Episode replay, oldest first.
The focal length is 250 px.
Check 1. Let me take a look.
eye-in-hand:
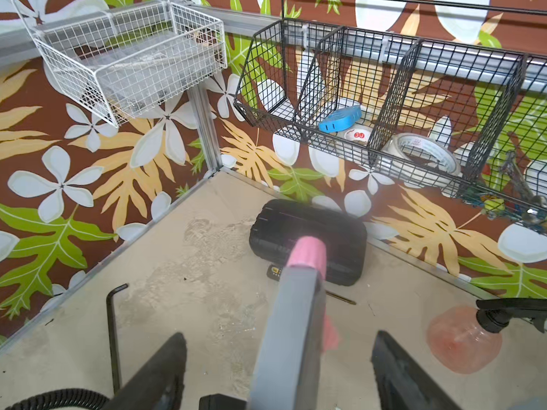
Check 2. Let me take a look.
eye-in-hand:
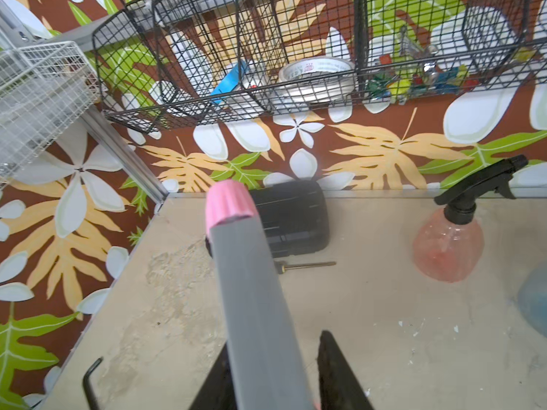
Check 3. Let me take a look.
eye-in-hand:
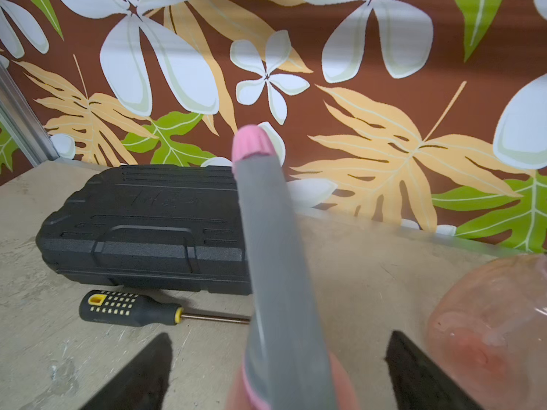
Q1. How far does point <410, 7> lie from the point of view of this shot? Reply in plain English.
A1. Close to 22.0 cm.

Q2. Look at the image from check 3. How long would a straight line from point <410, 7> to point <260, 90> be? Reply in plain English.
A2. About 16.9 cm, straight-line.

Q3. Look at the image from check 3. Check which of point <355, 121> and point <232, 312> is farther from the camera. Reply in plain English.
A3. Point <355, 121>, I'd say.

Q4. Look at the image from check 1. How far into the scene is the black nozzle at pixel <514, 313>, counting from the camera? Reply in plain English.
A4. I'd estimate 31.9 cm.

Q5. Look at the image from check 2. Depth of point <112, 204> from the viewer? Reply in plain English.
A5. 66.4 cm from the camera.

